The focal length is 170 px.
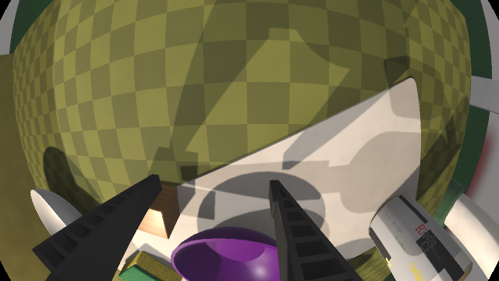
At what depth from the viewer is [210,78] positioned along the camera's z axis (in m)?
0.101

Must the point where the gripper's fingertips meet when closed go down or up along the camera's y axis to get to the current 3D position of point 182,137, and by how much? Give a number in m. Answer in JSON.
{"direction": "up", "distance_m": 0.032}

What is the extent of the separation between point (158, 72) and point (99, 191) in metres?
0.151

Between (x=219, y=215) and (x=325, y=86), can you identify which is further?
(x=219, y=215)

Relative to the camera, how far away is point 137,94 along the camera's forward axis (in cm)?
10.3

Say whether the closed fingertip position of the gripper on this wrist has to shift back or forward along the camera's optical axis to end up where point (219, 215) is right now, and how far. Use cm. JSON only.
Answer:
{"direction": "forward", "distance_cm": 2.5}

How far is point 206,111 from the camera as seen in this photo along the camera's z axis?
0.108 metres

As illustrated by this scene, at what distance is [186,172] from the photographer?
0.122 meters

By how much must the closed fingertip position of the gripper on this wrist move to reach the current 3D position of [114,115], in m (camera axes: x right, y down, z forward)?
(-0.084, -0.050, 0.000)

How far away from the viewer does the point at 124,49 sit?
0.300ft

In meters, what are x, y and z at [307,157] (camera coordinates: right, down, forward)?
(0.040, 0.012, 0.115)

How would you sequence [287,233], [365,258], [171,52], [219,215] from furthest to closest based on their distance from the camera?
[365,258] > [219,215] > [171,52] > [287,233]

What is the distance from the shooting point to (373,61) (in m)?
0.094

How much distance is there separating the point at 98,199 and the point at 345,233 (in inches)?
11.07

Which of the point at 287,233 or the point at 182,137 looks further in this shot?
the point at 182,137

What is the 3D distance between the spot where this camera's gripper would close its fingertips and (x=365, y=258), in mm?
253

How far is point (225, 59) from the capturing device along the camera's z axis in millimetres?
97

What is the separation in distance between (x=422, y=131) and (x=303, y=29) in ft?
0.505

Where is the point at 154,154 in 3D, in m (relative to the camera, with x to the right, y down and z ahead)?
(-0.073, 0.011, 0.118)

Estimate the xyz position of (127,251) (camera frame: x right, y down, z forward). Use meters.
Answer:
(-0.174, 0.157, 0.166)

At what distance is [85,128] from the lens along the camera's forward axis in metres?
0.111

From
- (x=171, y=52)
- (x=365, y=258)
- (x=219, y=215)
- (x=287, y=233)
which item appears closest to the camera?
(x=287, y=233)

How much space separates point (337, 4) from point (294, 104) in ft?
0.267

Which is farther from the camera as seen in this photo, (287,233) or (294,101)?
(294,101)

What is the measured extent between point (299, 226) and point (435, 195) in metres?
0.279

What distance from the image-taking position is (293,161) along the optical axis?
116 millimetres

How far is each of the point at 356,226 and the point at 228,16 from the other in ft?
0.714
